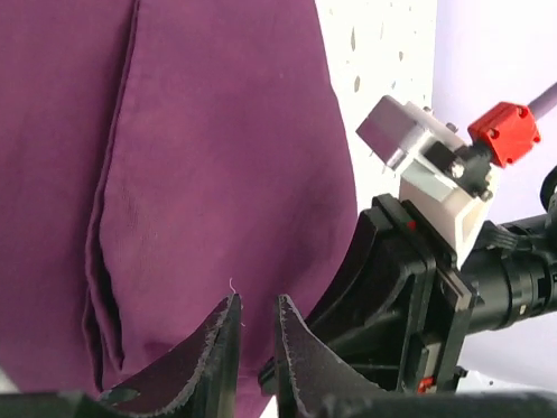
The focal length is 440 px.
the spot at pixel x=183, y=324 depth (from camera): 223 mm.
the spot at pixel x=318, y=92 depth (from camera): 305 mm.
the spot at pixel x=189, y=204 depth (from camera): 220 mm.
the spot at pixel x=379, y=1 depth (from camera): 461 mm.
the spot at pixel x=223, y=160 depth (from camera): 238 mm.
